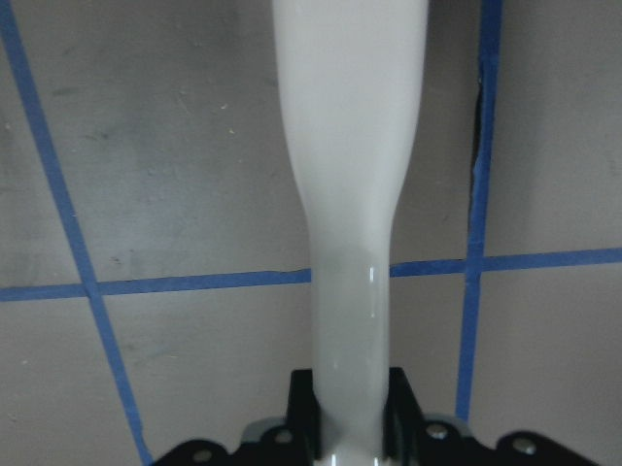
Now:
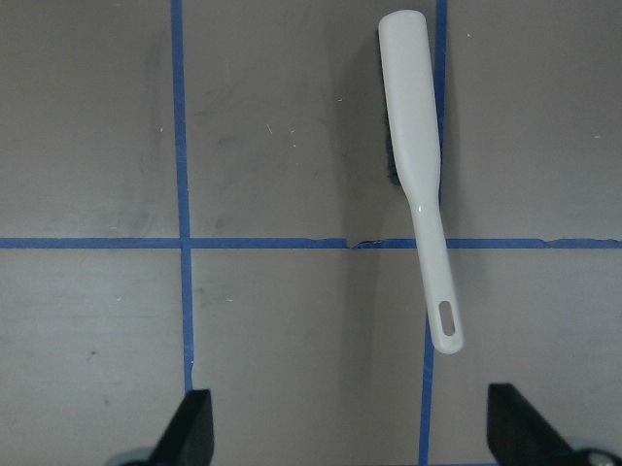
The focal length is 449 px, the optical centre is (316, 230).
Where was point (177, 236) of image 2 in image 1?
[78, 281]
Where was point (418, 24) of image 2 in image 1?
out of view
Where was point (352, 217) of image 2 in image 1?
hidden
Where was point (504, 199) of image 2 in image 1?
[595, 190]
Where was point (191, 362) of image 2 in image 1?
[140, 428]
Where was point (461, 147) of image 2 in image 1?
[523, 108]
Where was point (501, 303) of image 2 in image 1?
[574, 338]
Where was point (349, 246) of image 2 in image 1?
hidden
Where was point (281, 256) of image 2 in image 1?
[236, 298]
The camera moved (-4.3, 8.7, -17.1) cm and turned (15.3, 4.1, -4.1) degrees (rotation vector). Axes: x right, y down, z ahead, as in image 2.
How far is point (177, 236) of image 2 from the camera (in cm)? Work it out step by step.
Same point in image 1: (78, 281)
Lens distortion: small
Without the rotation = (78, 281) rotated by (-15.3, -4.1, 4.1) degrees = (9, 394)
Parallax in x = 9 - 177 = -168 px
Pixels from centre = 9 - 316 = -307 px
Depth = (focal length × move right - pixels from centre × move ahead) / parallax = (449 × (-4.3) - (-307) × (-17.1)) / (-168) = (-1930.7 - 5249.7) / (-168) = -7180.4 / (-168) = 42.7 cm
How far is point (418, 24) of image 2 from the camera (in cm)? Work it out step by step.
Same point in image 1: out of view, so can't triangulate
Depth by eye ≈ 35.6 cm
